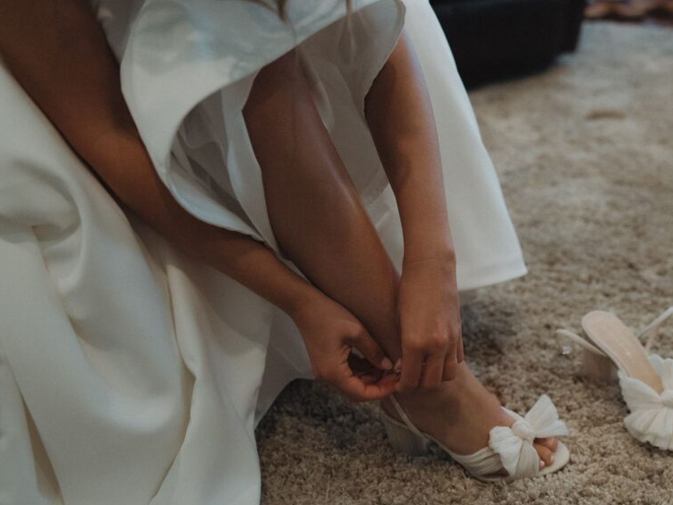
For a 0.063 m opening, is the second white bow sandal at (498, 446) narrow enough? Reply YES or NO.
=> NO
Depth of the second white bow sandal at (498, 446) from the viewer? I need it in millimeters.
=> Looks like 1243 mm.
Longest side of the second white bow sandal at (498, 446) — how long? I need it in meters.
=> It's about 0.220 m long.
